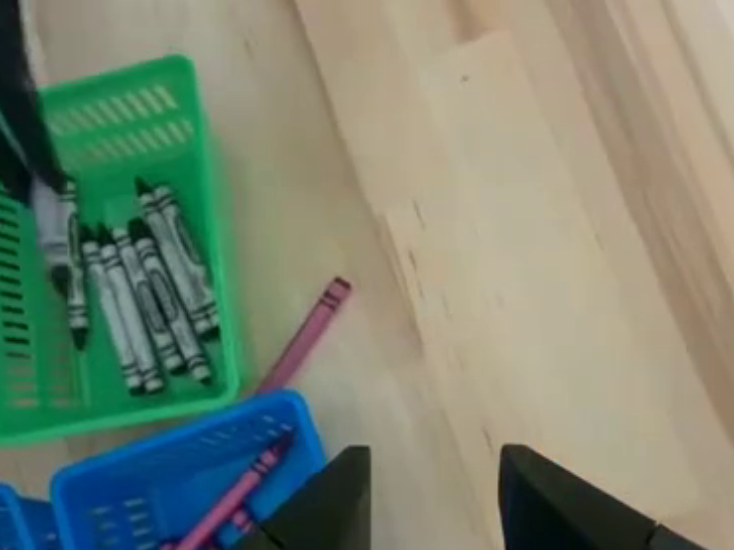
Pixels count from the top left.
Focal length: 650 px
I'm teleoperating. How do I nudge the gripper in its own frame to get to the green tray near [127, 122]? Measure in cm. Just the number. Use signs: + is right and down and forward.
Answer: -12.8, -5.3, +22.3
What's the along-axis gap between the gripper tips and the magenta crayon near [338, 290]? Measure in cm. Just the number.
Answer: 20.0
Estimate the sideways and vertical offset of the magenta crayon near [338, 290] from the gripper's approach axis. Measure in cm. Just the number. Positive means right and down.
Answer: -3.0, +2.2
